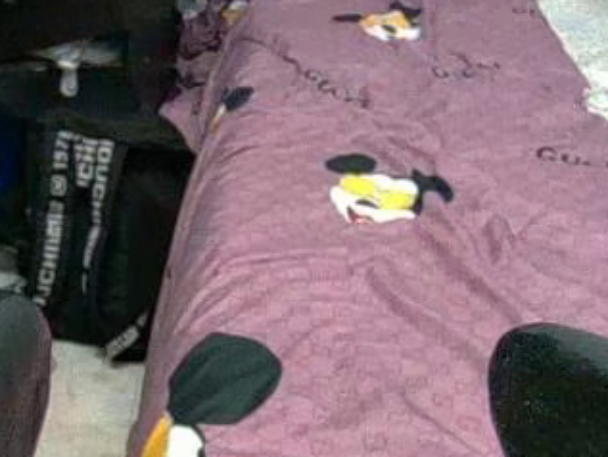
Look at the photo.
Operator: What is the distance between the camera and point <340, 271>?
Robot: ~65.4 cm
Operator: Report the point-to-point distance between point <37, 156> and point <405, 166>.
Robot: ~52.8 cm
Operator: Point <37, 156> or point <405, 166>: which one is nearer the camera?
Robot: Point <405, 166>
Operator: What is the distance between the camera and point <43, 173>?
Robot: ~105.4 cm
